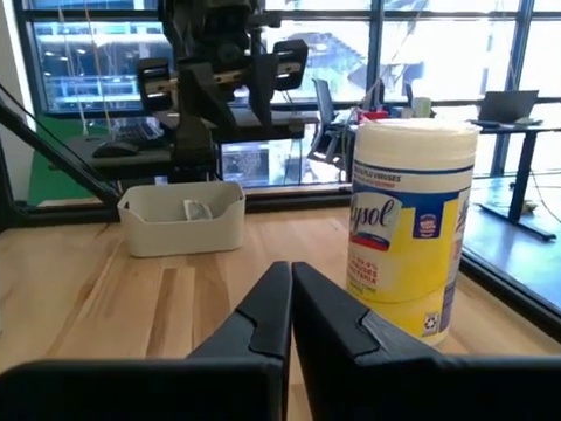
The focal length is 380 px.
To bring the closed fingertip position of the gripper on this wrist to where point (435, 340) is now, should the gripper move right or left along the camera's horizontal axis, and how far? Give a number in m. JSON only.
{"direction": "right", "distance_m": 0.146}

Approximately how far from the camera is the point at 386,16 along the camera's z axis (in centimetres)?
348.9

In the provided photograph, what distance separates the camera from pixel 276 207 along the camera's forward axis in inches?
31.03

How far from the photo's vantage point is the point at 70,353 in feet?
1.182

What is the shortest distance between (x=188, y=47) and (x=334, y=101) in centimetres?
345.2

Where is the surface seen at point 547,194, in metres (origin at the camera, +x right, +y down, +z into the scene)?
(2.582, -0.153, 3.792)

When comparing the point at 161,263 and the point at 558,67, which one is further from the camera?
the point at 558,67

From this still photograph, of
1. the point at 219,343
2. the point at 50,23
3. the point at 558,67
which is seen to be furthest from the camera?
the point at 558,67

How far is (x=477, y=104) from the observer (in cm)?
373.1

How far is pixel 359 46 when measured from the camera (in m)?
3.562

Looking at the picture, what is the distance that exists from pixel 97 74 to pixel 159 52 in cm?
59.5

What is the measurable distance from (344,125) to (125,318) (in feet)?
9.255

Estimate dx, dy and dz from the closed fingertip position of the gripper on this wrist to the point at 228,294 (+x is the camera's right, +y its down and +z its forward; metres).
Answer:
(-0.070, 0.087, 0.365)

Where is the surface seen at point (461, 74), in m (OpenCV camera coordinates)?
(1.724, -1.306, 3.710)

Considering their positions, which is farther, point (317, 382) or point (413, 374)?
point (317, 382)

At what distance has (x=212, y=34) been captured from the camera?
377 mm

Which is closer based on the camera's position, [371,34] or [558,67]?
[371,34]

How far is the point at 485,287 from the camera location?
490 mm

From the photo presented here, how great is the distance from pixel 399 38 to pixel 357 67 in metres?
0.451

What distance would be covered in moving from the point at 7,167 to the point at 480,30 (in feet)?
13.525

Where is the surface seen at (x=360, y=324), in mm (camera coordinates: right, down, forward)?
(14, 21, 69)

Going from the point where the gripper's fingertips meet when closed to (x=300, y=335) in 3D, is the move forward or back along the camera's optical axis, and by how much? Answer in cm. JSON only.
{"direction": "back", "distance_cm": 2.0}

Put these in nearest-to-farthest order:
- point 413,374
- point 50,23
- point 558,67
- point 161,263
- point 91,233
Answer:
point 413,374 → point 161,263 → point 91,233 → point 50,23 → point 558,67

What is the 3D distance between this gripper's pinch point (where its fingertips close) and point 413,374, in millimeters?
70

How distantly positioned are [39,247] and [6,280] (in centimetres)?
11.5

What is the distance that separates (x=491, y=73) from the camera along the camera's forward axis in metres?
3.757

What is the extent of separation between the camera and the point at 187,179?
748mm
